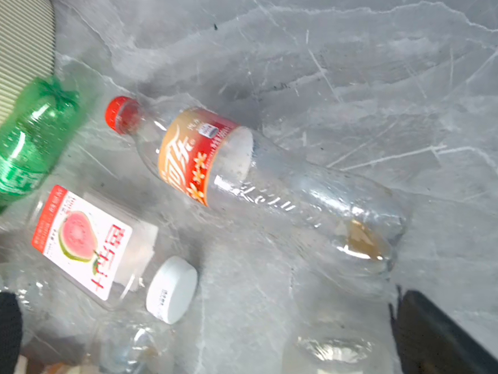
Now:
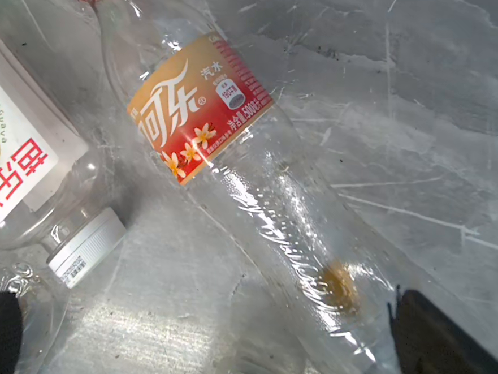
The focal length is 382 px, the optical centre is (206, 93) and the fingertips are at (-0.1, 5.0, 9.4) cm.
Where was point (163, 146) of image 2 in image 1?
[184, 183]
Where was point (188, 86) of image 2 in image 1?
[182, 138]
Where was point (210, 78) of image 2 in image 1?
[194, 128]
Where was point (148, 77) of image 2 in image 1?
[161, 148]
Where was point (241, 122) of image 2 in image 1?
[218, 141]
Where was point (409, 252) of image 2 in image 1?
[402, 186]
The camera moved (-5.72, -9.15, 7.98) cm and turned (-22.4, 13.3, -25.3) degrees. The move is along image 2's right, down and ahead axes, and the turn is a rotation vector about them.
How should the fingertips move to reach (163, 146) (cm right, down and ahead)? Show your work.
In image 1: (184, 183)
Lens distortion: small
With the camera's turn undone = (184, 183) rotated by (22.4, -13.3, 25.3) degrees = (90, -3)
Shift in y = -3 - 146 = -149 px
Pixels from centre = -3 - 93 = -96 px
Depth = (focal length * move down - pixels from centre * move ahead) / shift = (382 * (-9.15) - (-96) * 7.98) / (-149) = (-3495.3 - (-766.08)) / (-149) = -2729.22 / (-149) = 18.3 cm
Right of the camera = (x - centre x) * depth / focal length = (163 - 206) * 18.3 / 382 = -2.1 cm
Down from the camera = (y - centre y) * depth / focal length = (146 - 93) * 18.3 / 382 = 2.5 cm
Offset = (right, down, depth) - fingertips = (-2.1, 2.5, 18.3) - (-0.1, 5.0, 9.4) = (-2.0, -2.5, 8.9) cm
Between the fingers? no
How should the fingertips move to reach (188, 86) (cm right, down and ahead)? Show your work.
In image 1: (182, 138)
Lens distortion: small
With the camera's turn undone = (182, 138) rotated by (22.4, -13.3, 25.3) degrees = (105, -48)
Shift in y = -48 - 86 = -134 px
Pixels from centre = -48 - 93 = -141 px
Depth = (focal length * move down - pixels from centre * move ahead) / shift = (382 * (-9.15) - (-141) * 7.98) / (-134) = (-3495.3 - (-1125.18)) / (-134) = -2370.12 / (-134) = 17.7 cm
Right of the camera = (x - centre x) * depth / focal length = (188 - 206) * 17.7 / 382 = -0.8 cm
Down from the camera = (y - centre y) * depth / focal length = (86 - 93) * 17.7 / 382 = -0.3 cm
Offset = (right, down, depth) - fingertips = (-0.8, -0.3, 17.7) - (-0.1, 5.0, 9.4) = (-0.7, -5.3, 8.3) cm
Between the fingers? no
